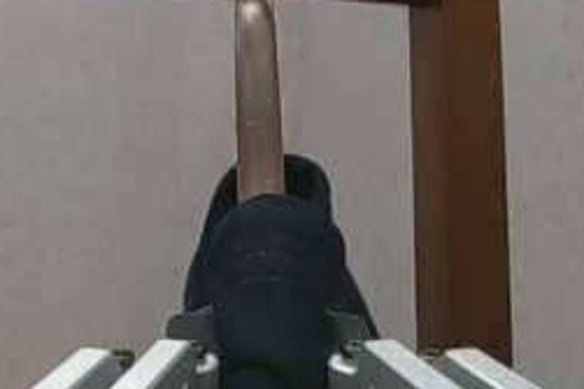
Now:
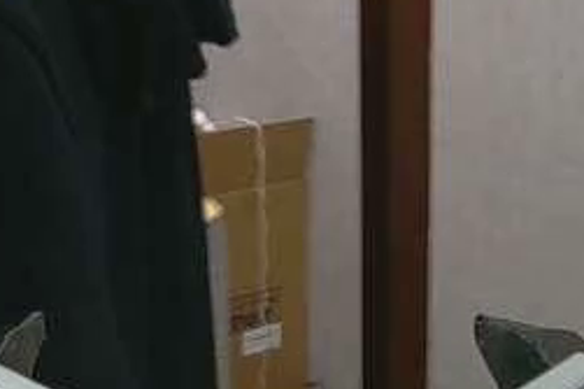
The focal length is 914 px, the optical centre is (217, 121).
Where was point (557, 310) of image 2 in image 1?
out of view
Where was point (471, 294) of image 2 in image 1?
out of view
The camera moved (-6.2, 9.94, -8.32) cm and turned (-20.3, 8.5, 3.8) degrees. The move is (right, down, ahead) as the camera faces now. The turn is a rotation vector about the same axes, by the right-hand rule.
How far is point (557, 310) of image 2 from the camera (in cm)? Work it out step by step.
Same point in image 1: out of view, so can't triangulate
Depth by eye ≈ 132.7 cm
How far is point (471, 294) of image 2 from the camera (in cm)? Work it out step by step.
Same point in image 1: out of view, so can't triangulate
Depth by eye ≈ 141.8 cm
